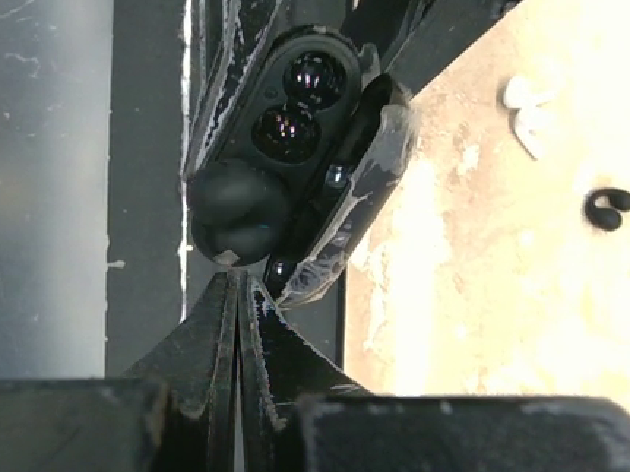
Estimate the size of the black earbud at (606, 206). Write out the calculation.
Physical size ≈ 2.6 cm
Edges: (594, 225), (619, 189)
Size in the image = sqrt((619 - 594)^2 + (225 - 189)^2) = 44 px
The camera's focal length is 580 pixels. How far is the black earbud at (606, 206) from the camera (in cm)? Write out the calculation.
Depth = focal length * physical size / size in the image = 580 * 2.6 / 44 = 34.3 cm
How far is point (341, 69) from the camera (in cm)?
13.2
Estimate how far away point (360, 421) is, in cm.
3.2
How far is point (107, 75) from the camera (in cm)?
35.8
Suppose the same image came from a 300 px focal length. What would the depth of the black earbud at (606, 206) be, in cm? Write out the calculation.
Depth = focal length * physical size / size in the image = 300 * 2.6 / 44 = 17.7 cm
